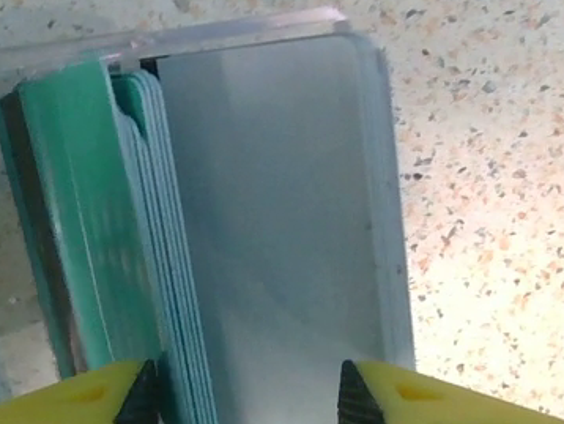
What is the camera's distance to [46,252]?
5.65 inches

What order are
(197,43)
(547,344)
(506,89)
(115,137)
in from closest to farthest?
(115,137) < (197,43) < (506,89) < (547,344)

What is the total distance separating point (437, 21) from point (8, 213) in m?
0.124

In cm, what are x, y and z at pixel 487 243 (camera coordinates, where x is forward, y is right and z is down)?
(19.5, 6.3, 0.9)

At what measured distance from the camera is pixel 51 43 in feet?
0.453

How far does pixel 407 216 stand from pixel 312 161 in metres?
0.091

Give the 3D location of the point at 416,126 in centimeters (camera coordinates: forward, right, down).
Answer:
(17.7, 3.8, -2.4)

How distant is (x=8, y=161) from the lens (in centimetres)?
14.0

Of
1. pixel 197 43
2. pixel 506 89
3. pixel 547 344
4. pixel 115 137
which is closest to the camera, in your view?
pixel 115 137

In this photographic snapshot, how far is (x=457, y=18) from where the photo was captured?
17.4 cm

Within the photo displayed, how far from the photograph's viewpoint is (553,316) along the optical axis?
0.211 metres

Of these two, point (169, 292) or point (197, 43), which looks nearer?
point (169, 292)

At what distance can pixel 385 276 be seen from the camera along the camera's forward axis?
102 millimetres

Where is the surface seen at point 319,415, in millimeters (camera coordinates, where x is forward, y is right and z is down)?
(111, 6, 35)

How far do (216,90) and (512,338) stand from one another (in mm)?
150

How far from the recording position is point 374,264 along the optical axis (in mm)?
102

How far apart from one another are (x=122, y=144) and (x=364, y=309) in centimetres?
4.8

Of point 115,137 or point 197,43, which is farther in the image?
point 197,43

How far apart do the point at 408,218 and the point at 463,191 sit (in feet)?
0.064

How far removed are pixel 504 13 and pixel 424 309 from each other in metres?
0.091

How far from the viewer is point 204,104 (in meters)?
0.100

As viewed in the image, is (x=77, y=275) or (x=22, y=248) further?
(x=22, y=248)

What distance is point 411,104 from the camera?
0.175m
